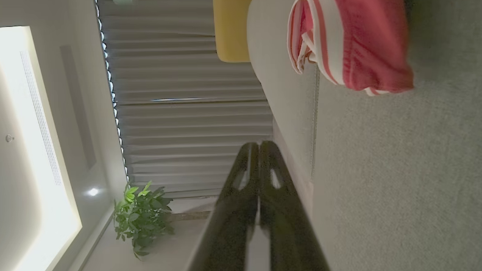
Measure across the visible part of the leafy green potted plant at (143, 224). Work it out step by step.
Actual size ≈ 77.7 cm
Edges: (140, 188), (146, 254)
Size in pixels = √((146 - 140)² + (254 - 188)²) = 66 px
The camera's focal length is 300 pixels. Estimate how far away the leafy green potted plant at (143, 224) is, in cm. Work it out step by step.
Distance = focal length · actual size / size in pixels = 300 · 77.7 / 66 = 353.2 cm
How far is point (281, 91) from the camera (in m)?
0.805
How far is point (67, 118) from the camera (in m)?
3.317
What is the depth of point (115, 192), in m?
4.258
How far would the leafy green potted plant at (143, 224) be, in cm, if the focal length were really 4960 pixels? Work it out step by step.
Distance = focal length · actual size / size in pixels = 4960 · 77.7 / 66 = 5839.3 cm
